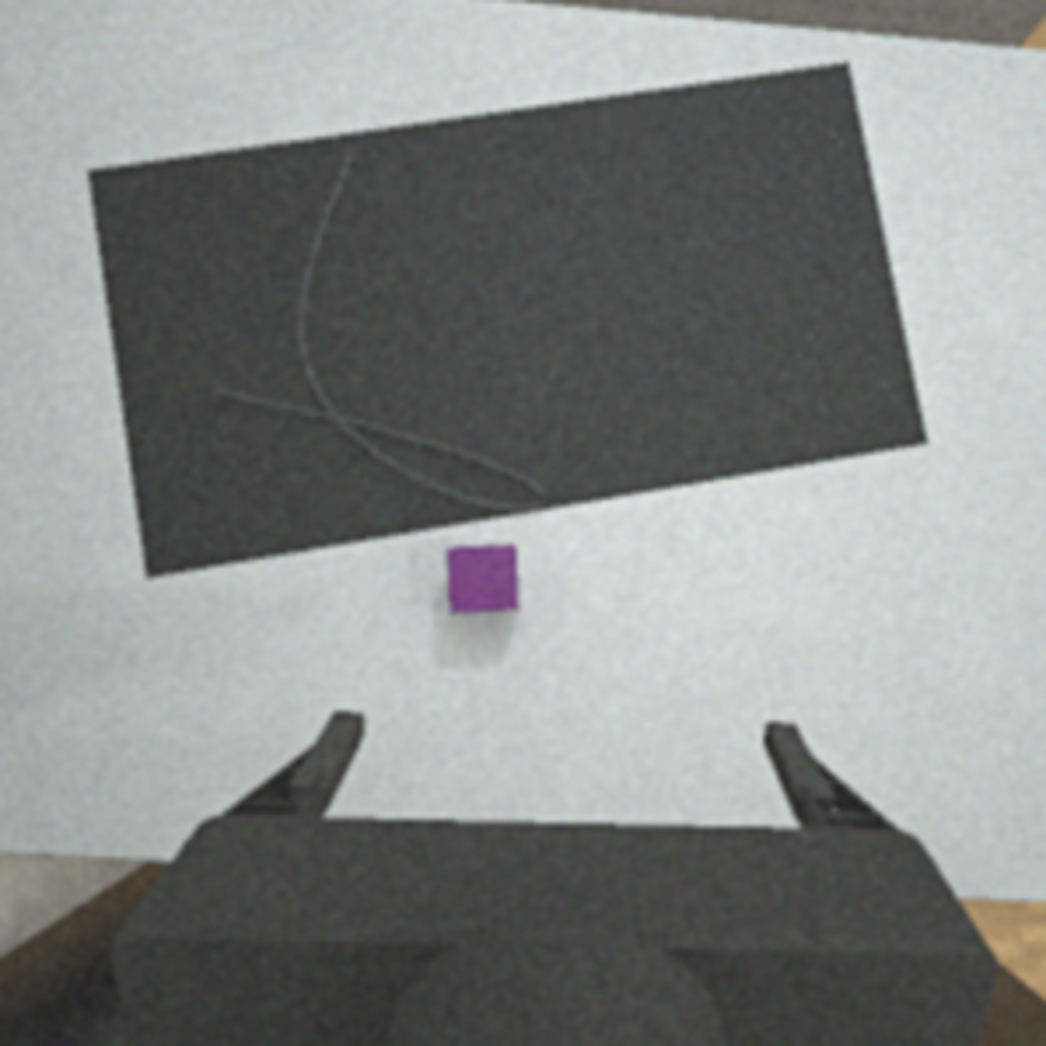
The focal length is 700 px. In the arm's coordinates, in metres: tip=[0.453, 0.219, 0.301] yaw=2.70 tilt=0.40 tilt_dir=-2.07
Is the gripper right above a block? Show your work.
Block: pixel (484, 578)
Going straight down, the gripper lands at: (557, 656)
Gap right in the picture ≈ -0.041 m
Gap up in the picture ≈ 0.044 m
Picture right, in the arm's axes = (cos(yaw), sin(yaw)) = (cos(2.70), sin(2.70)) = (-0.904, 0.427)
Picture up, in the arm's axes = (-sin(yaw), cos(yaw)) = (-0.427, -0.904)
Move = gap right · picture right + gap up · picture up = -0.041 · (-0.904, 0.427) + 0.044 · (-0.427, -0.904) = (0.018, -0.057) m
Goal = tip + move = (0.453, 0.219) + (0.018, -0.057) = (0.471, 0.162) m
Length of the move = √(0.018² + (-0.057)²) = 0.060 m
Lined up (within 0.02 m)? 0.060 ≥ 0.02, so no
